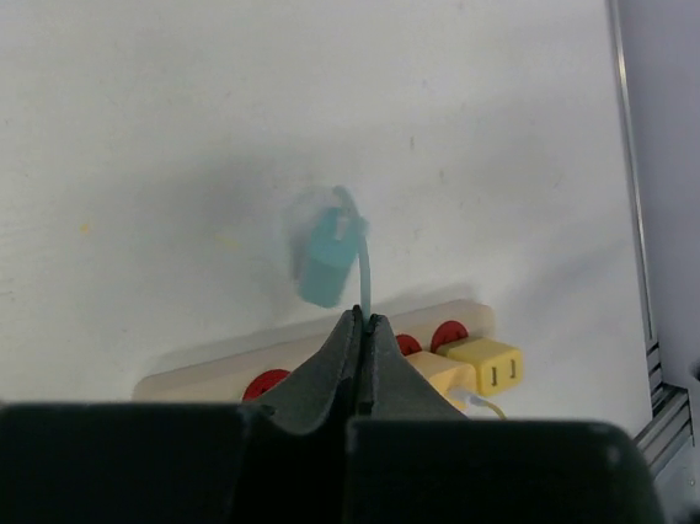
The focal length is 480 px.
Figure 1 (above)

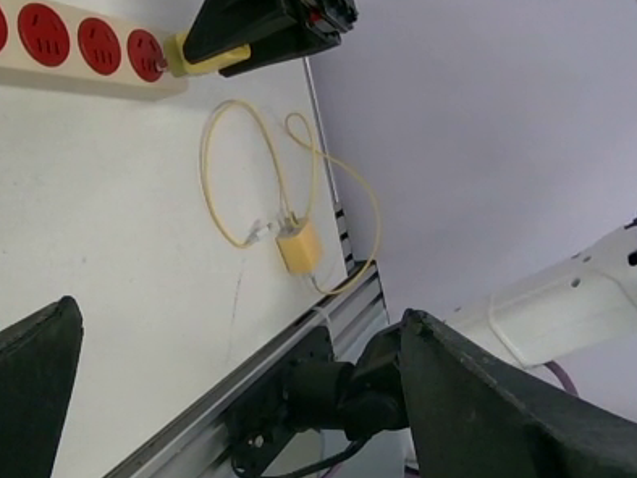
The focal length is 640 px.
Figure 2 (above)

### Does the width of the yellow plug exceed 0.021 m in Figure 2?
yep

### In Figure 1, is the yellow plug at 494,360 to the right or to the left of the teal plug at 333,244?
right

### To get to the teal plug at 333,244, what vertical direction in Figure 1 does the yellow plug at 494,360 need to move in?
up

